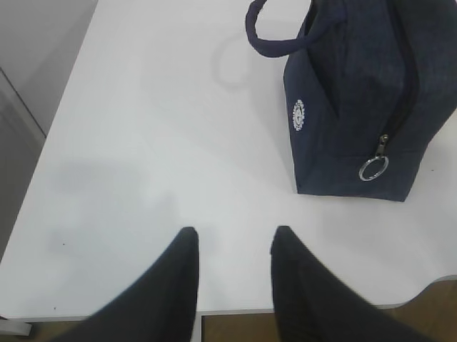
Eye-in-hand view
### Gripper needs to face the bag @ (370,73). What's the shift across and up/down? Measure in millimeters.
111 to the right; 39 up

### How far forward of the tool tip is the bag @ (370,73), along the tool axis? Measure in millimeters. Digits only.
194

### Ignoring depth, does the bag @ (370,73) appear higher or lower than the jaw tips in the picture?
higher

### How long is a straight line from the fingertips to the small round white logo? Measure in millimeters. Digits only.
297

